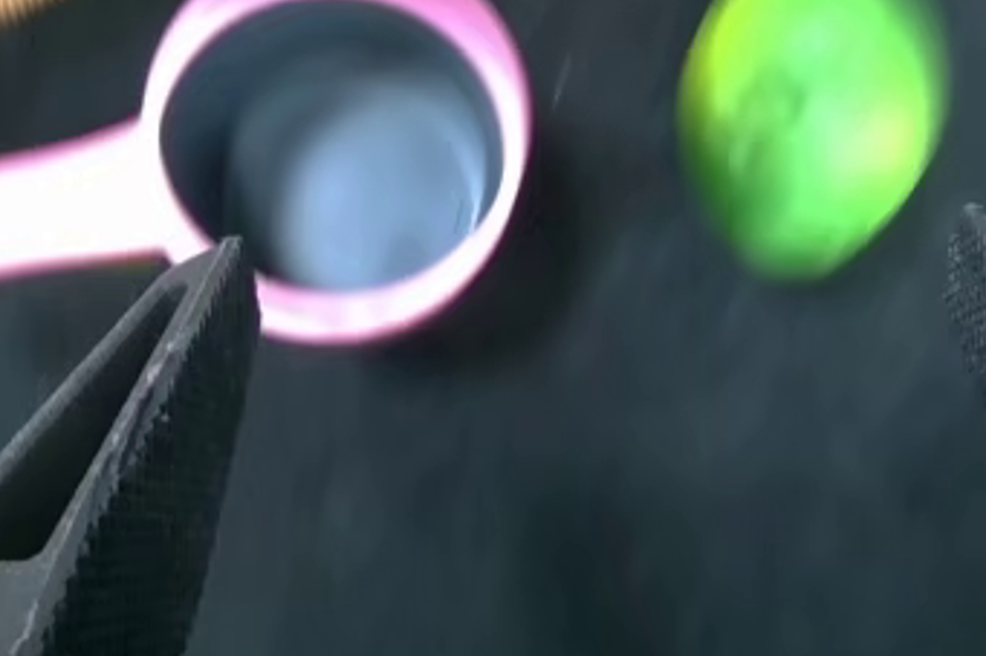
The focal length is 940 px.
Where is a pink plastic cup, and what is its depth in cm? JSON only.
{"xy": [342, 30], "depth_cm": 25.3}
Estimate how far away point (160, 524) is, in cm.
9.3
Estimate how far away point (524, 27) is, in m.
0.279
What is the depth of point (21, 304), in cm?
25.4
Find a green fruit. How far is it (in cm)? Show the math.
Position in the image: (816, 65)
Endpoints: (701, 30), (918, 175)
Span in the image = sqrt((918 - 701)^2 + (175 - 30)^2) = 261 px
Physical span ≈ 6.6 cm
Distance = focal length * physical span / span in the image = 940 * 6.6 / 261 = 23.8 cm
